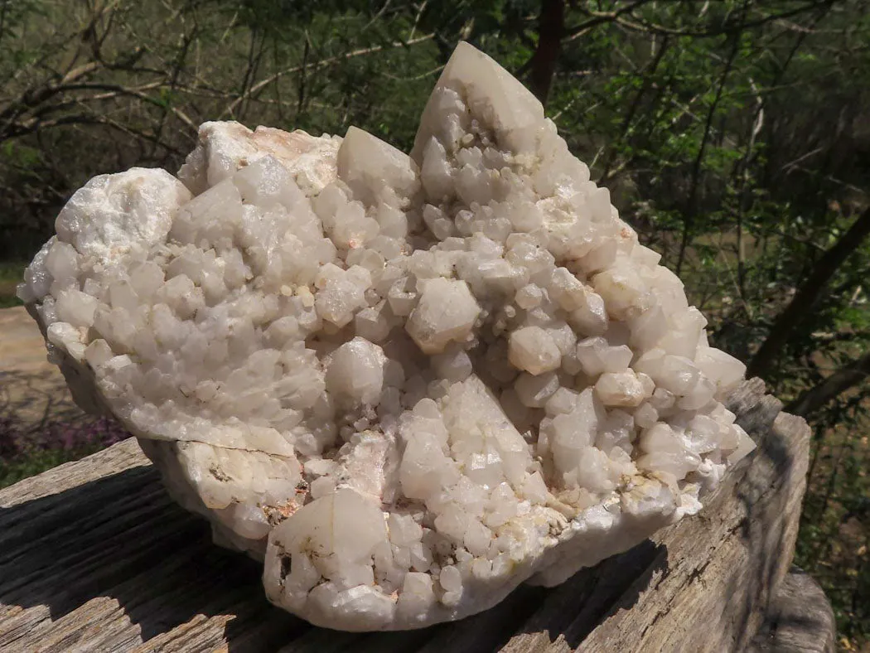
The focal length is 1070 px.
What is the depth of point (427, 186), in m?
0.303
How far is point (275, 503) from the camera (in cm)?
28.0
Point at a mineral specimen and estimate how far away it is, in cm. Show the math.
Pixel: (395, 357)
Opposite edges: (30, 268), (750, 446)
Size in the image = sqrt((750 - 30)^2 + (446 - 268)^2) = 742 px
Actual size ≈ 20.0 cm
Depth = focal length * actual size / size in the image = 1070 * 20.0 / 742 = 28.8 cm
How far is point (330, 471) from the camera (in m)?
0.287
